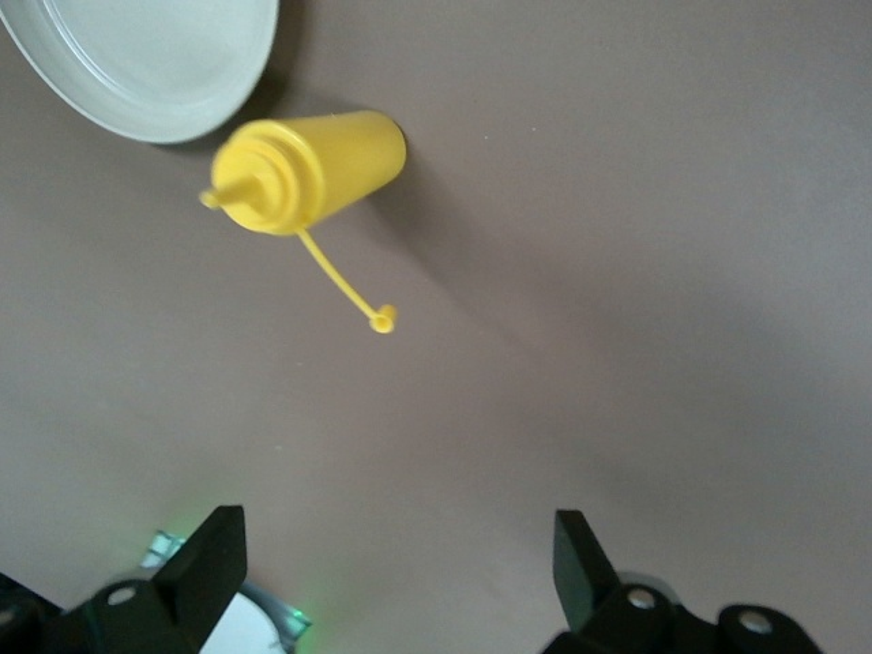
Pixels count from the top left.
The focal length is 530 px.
[request] From the fingertips, how far forward (along the gripper axis) is the yellow squeeze bottle near (282, 173)?
[reply] About 7.8 cm, forward only.
[request] How far vertically does the yellow squeeze bottle near (282, 173) sit from the gripper's forward line, in the gripper's own frame?
[reply] Estimate: 11.9 cm up.
[request] In this wrist-cam shot, is the yellow squeeze bottle near (282, 173) on the left or the right side of the fingers?
[reply] I'm going with left.
